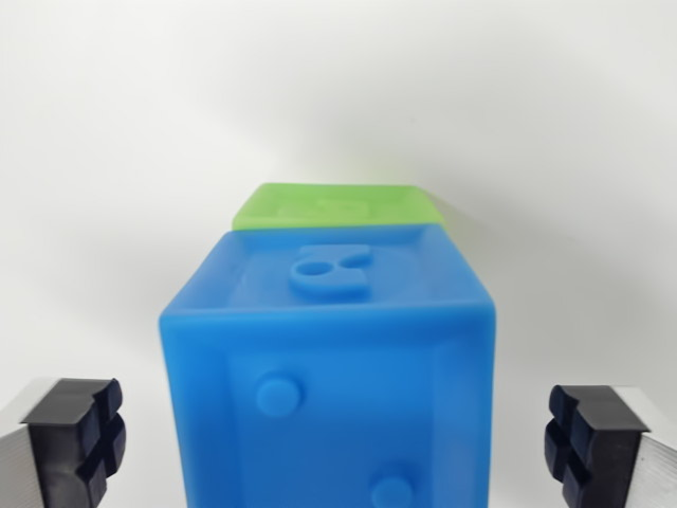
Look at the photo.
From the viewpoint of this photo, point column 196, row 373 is 85 mm away.
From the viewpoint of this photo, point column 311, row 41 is 182 mm away.
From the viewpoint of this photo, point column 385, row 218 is 150 mm away.
